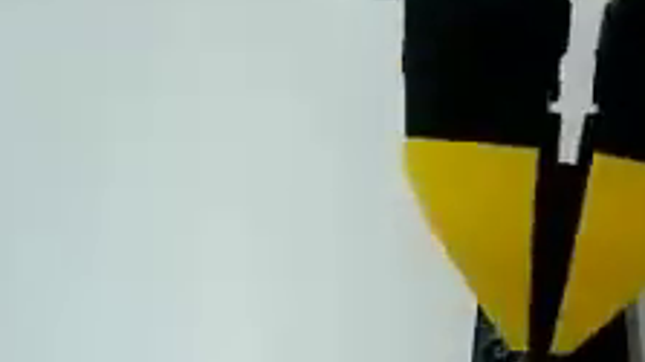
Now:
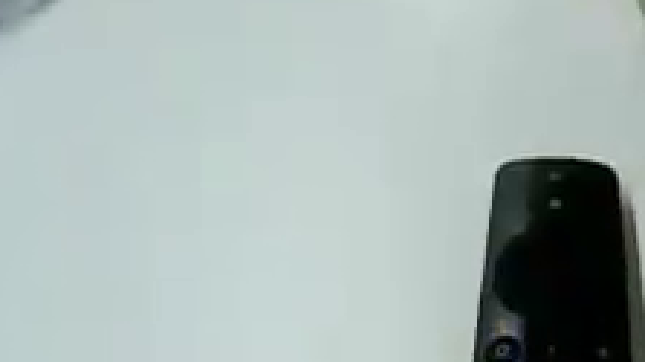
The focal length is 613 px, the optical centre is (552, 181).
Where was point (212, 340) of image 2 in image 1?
[184, 322]
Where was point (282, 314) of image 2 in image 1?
[259, 298]
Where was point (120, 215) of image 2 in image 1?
[81, 183]
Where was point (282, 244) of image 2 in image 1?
[257, 225]
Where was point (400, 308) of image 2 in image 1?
[384, 297]
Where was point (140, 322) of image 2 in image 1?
[104, 300]
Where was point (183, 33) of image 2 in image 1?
out of view
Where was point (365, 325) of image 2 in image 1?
[348, 314]
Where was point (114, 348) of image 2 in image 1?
[76, 327]
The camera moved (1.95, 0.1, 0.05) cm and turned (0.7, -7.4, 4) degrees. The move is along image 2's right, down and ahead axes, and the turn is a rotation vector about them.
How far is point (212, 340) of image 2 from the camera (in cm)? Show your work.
Same point in image 1: (184, 322)
Lens distortion: too large to triangulate
Depth ≈ 15.0 cm
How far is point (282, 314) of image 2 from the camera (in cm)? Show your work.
Same point in image 1: (259, 298)
Lens distortion: too large to triangulate
Depth ≈ 15.8 cm
